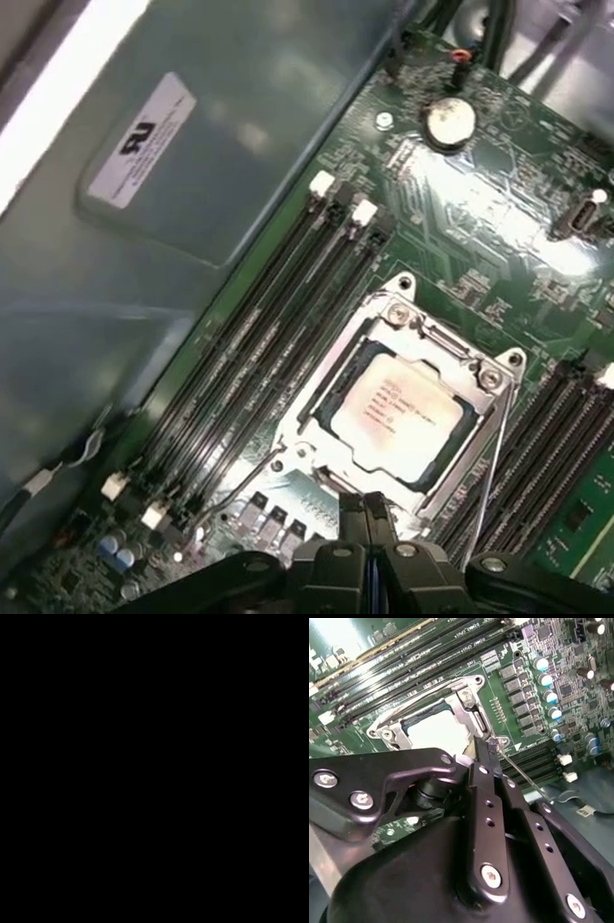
Find out if the cpu cover at (333, 371) is farther than 300 mm from the camera
Return a boolean.
false
Can you tell how far pixel (18, 64) is from the camera (mm)? Number only.
71
depth of pixel (413, 102)
(in mm) Number only.
214
